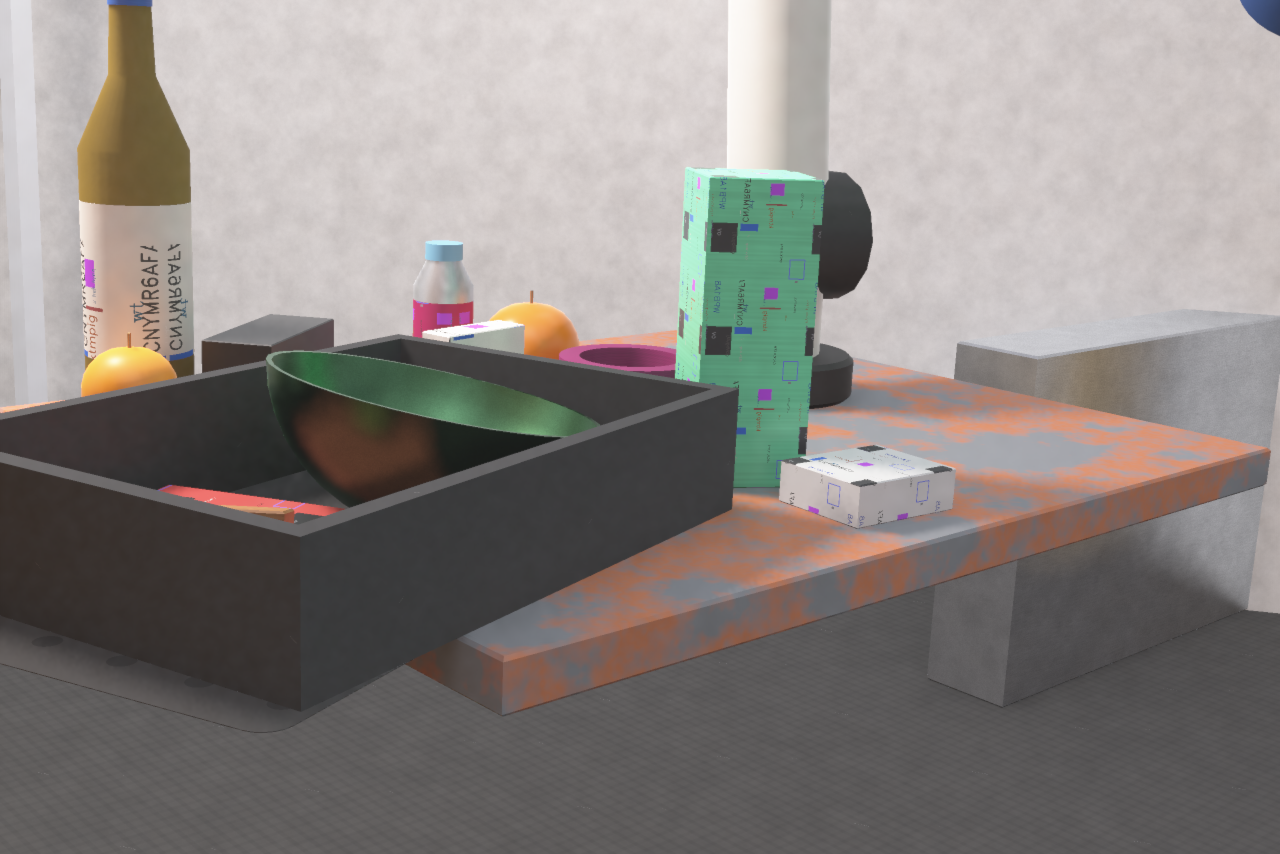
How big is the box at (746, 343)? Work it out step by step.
Physical span ~ 20.1 cm
Edge pixels: (739, 487), (755, 169)
Apparent span = sqrt((755 - 739)**2 + (487 - 169)**2) = 318 px
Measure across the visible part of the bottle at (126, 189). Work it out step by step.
Physical span ~ 7.4 cm
Edge pixels: (79, 191), (190, 187)
Apparent span = sqrt((190 - 79)**2 + (191 - 187)**2) = 111 px
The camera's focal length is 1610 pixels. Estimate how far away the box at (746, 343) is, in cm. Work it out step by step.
Distance = focal length * physical span / apparent span = 1610 * 20.1 / 318 = 101.8 cm
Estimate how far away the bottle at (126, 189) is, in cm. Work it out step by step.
Distance = focal length * physical span / apparent span = 1610 * 7.4 / 111 = 107.3 cm
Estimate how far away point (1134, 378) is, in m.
2.783
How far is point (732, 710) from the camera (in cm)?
265.2
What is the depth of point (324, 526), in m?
0.656
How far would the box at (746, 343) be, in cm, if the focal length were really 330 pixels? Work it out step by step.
Distance = focal length * physical span / apparent span = 330 * 20.1 / 318 = 20.9 cm
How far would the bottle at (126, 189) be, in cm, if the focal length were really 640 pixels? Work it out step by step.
Distance = focal length * physical span / apparent span = 640 * 7.4 / 111 = 42.7 cm
